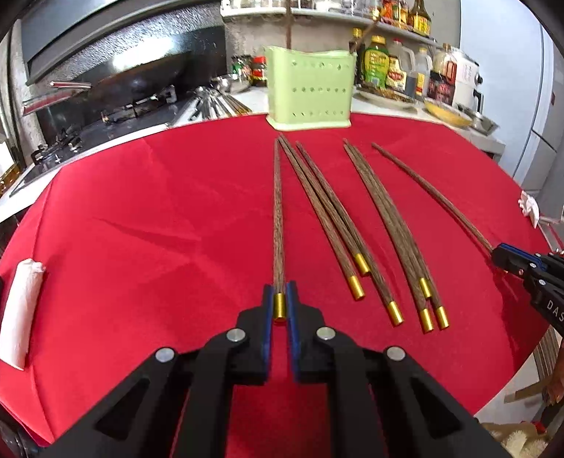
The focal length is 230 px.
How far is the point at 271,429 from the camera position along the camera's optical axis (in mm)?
82

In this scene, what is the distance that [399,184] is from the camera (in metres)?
0.230

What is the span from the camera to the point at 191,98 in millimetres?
574

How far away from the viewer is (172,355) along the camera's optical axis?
0.058 meters

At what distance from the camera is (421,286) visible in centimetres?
13.6

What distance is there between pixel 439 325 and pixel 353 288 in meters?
0.070

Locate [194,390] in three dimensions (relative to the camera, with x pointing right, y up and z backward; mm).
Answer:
(-23, -43, -45)

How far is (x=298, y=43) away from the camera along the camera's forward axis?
2.015ft

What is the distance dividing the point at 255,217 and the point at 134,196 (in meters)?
0.153

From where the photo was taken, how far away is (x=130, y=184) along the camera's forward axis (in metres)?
0.240

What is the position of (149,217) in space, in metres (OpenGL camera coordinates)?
(-0.129, 0.012, -0.194)

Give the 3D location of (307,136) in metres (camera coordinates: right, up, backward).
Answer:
(0.039, 0.137, -0.315)

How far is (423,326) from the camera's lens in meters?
0.117

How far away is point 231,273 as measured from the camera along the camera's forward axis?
0.152 m

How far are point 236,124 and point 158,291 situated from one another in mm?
317

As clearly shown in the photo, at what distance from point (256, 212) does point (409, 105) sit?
1.938 feet

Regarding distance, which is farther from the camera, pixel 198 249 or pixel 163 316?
pixel 198 249

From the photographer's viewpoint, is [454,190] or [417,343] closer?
[417,343]

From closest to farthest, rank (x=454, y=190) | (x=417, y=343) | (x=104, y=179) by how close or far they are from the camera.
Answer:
(x=417, y=343), (x=454, y=190), (x=104, y=179)

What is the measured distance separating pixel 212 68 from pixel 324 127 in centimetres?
58.8

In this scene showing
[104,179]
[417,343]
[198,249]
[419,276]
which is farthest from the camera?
[104,179]

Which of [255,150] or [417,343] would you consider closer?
[417,343]

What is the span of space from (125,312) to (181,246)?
7.0cm
